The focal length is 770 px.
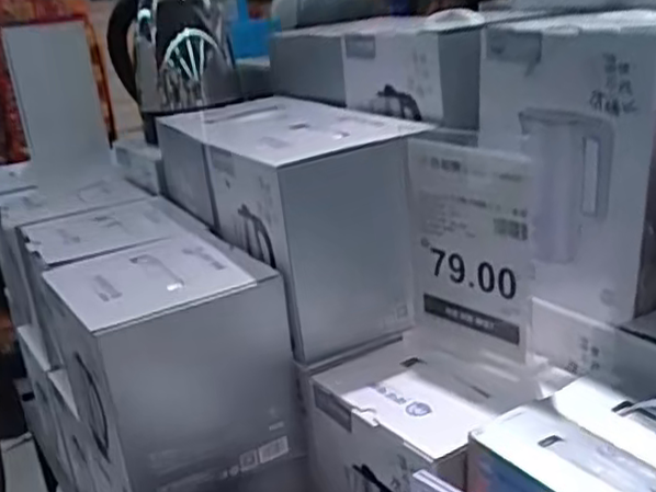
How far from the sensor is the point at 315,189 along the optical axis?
2.458ft

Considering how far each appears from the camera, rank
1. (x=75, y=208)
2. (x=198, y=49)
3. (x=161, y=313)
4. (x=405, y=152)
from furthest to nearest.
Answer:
(x=198, y=49) → (x=75, y=208) → (x=405, y=152) → (x=161, y=313)

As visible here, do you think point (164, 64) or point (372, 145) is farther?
point (164, 64)

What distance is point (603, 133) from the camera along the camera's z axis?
0.659 meters

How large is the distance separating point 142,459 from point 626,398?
43.6 cm

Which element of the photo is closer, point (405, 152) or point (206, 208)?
point (405, 152)

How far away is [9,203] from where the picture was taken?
1.087 m

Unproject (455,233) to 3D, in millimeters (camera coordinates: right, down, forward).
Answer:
(119, -10, 732)

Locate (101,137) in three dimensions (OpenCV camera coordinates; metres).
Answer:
(-0.316, -0.150, 1.089)

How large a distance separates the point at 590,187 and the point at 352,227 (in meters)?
0.229

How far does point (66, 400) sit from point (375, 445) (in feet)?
1.618

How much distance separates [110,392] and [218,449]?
0.397 feet

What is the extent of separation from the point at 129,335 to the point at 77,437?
0.386m

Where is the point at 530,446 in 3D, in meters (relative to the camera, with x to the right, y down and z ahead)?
(0.155, 0.154, 0.587)

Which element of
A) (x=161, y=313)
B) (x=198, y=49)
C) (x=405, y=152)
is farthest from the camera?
(x=198, y=49)

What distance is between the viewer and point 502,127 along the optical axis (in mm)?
724

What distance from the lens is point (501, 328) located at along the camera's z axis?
0.742m

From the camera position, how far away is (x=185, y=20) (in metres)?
1.104

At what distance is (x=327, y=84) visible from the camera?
99.3 cm

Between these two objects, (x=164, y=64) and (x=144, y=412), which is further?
(x=164, y=64)

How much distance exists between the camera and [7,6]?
8.024ft

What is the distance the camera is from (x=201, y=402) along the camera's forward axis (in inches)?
28.46

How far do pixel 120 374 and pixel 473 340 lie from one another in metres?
0.337
